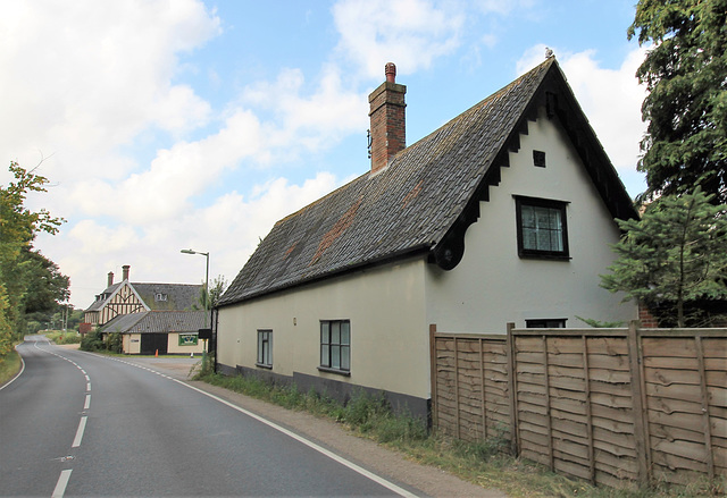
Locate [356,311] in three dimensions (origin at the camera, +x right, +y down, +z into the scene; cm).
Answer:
(-16, 135, 1084)

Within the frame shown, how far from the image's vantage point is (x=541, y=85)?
10164 millimetres

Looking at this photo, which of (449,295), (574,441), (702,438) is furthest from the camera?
(449,295)

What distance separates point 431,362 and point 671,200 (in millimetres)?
4282

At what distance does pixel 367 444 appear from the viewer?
8.12 meters

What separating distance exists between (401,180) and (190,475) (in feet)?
28.4

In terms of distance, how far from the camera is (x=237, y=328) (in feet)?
64.0

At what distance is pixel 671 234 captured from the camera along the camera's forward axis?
668cm

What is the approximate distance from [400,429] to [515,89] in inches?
301

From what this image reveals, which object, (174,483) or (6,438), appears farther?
(6,438)

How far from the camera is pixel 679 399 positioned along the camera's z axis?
4801 mm

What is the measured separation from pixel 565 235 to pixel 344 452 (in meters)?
6.30

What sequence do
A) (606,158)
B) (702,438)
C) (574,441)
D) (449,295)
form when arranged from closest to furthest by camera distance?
(702,438) → (574,441) → (449,295) → (606,158)

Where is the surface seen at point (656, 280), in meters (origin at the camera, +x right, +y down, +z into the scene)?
(4.44, 0.48, 7.61)

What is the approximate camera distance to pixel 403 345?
913 cm

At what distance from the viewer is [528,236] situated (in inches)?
395

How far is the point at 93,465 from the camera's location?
23.6 ft

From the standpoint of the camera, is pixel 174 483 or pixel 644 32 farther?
pixel 644 32

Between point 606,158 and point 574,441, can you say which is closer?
point 574,441

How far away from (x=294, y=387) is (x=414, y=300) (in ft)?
18.2

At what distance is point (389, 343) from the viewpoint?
9.58 meters

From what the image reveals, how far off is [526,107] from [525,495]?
23.5 feet

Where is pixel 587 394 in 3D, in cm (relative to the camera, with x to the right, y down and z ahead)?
(257, 166, 573)
